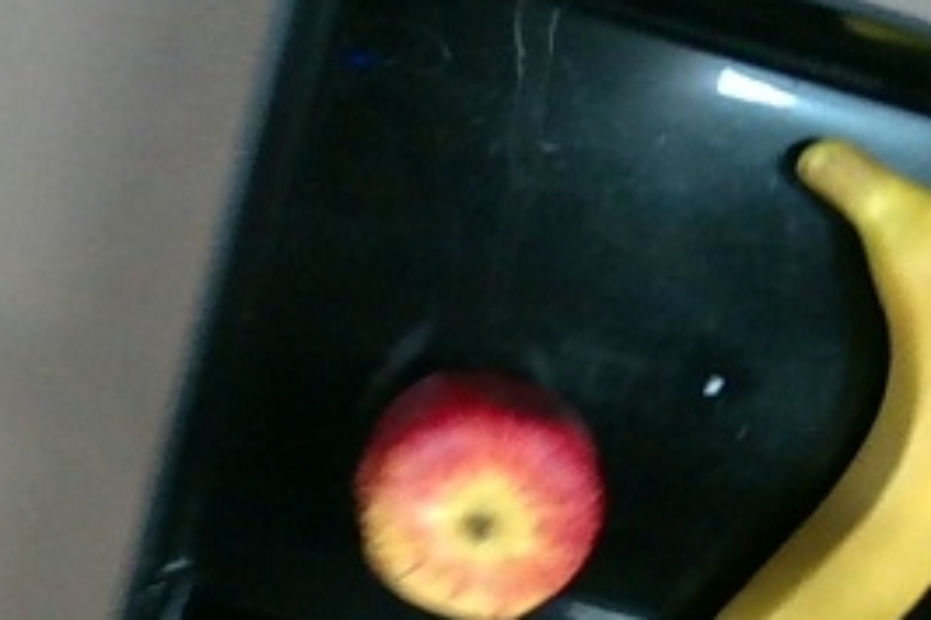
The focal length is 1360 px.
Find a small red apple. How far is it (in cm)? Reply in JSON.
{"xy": [474, 478], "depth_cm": 37.7}
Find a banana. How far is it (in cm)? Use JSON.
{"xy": [904, 509], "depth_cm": 40.6}
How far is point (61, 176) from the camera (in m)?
0.423
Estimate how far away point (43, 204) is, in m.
0.424
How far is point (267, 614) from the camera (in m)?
0.448
